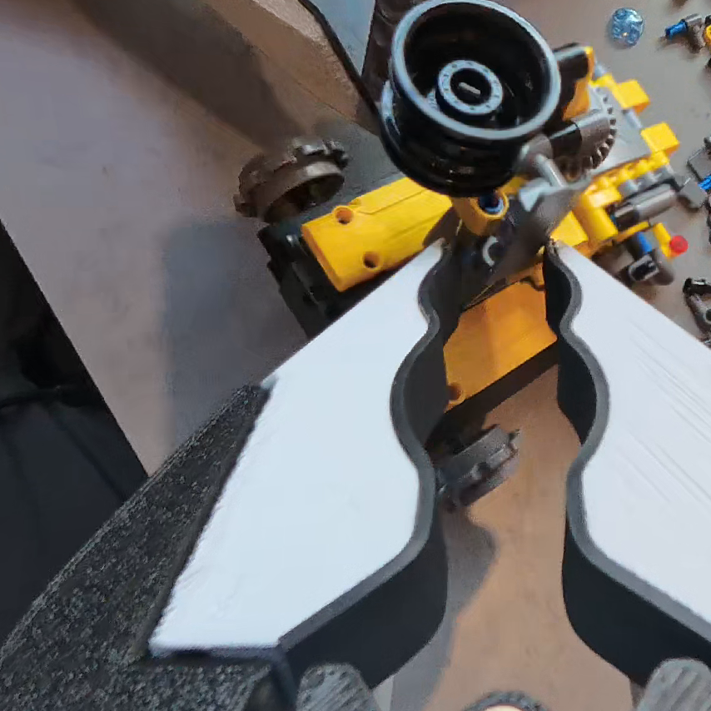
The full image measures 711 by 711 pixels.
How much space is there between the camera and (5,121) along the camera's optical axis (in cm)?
28.0

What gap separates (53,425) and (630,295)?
1.173 ft

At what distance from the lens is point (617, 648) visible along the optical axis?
2.77 inches

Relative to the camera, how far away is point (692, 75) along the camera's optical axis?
0.28m

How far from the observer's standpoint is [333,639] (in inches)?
2.69

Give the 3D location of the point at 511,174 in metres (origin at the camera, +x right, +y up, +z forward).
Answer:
(0.030, 0.034, 0.119)

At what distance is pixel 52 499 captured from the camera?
0.38 meters

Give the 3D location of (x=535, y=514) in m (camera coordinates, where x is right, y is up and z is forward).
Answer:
(0.075, -0.063, 0.259)

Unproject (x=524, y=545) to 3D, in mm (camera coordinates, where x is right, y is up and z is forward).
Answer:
(70, -74, 258)

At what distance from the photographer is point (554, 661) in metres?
0.25

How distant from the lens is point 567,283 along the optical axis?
0.12m

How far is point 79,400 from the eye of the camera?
428 mm

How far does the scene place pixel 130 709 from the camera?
6.5 cm
